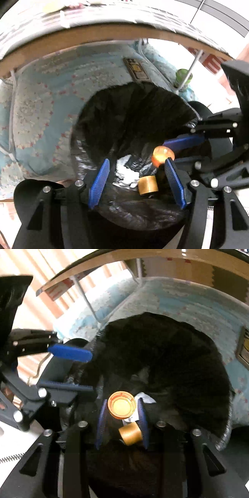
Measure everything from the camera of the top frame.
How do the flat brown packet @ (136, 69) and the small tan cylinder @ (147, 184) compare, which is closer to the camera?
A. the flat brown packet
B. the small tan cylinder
B

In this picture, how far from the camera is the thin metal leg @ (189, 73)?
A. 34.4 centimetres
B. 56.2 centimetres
A

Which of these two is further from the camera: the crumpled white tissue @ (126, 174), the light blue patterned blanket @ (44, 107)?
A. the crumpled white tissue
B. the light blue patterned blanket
B

